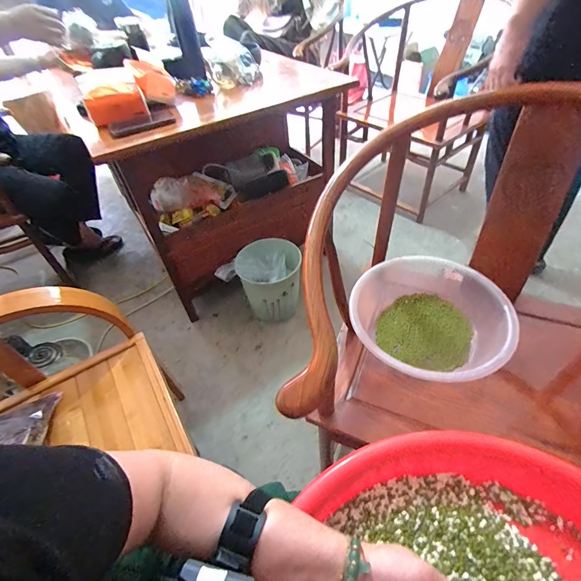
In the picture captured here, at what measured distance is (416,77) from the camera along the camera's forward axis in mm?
2213

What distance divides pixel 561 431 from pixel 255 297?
2.763 feet

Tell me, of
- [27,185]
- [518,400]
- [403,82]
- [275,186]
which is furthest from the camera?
[403,82]

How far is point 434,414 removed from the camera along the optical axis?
0.61 meters

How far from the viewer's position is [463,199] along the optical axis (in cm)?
159.2

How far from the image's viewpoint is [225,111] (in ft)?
3.43

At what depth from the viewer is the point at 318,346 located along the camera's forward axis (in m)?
0.46

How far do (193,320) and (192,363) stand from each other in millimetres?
173

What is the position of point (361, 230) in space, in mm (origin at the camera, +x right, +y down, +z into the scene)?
(313, -265, 1480)

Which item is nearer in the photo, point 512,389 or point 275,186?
point 512,389

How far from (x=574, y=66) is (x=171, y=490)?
3.682ft

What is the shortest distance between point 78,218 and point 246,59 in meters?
1.06

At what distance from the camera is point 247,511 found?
333 mm

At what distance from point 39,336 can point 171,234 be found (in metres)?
0.71

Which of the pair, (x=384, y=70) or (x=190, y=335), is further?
(x=384, y=70)

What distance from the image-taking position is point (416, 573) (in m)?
0.31

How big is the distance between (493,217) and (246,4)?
74.30 inches

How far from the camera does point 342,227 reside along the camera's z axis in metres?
1.60

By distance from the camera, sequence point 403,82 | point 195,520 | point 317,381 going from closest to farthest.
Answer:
point 195,520
point 317,381
point 403,82

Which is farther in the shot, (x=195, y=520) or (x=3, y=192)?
(x=3, y=192)

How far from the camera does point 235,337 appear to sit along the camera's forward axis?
1.24 metres

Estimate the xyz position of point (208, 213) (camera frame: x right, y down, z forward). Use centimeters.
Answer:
(-27.5, -25.9, 112.6)

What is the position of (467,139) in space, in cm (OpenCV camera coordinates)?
(76.9, -65.7, 145.9)
